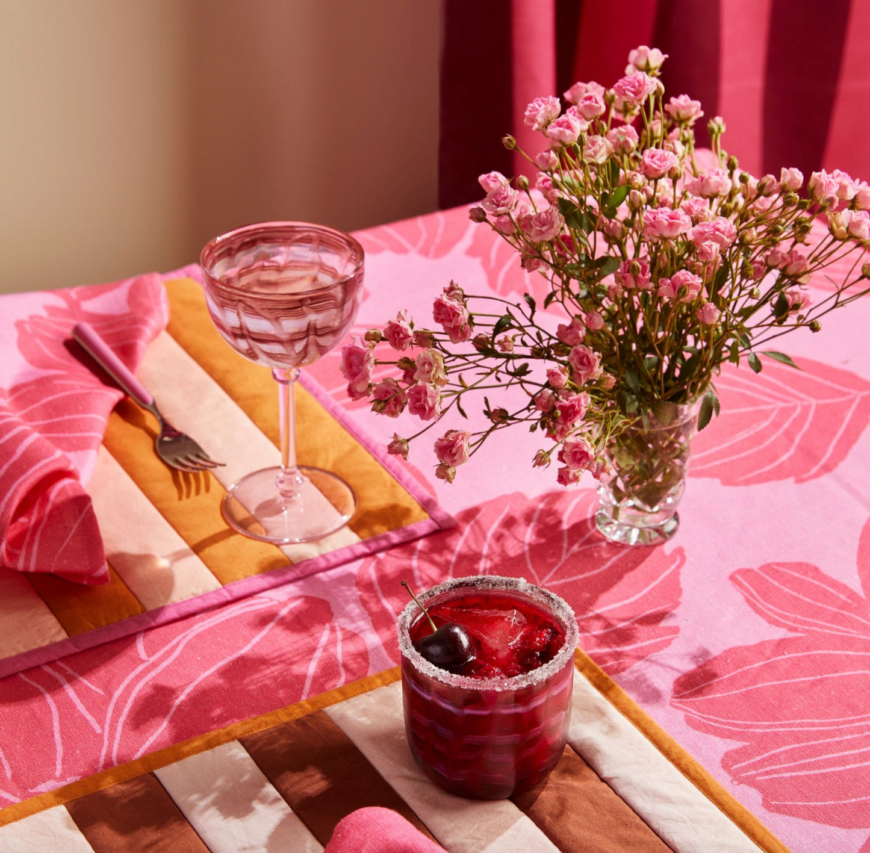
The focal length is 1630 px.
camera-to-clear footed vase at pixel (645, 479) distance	91.4 cm
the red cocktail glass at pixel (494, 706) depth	73.6 cm
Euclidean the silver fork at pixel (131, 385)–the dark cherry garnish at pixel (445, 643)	36.7 cm
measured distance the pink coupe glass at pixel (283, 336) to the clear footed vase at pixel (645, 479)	21.7 cm
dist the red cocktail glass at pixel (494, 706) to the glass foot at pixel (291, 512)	25.0 cm
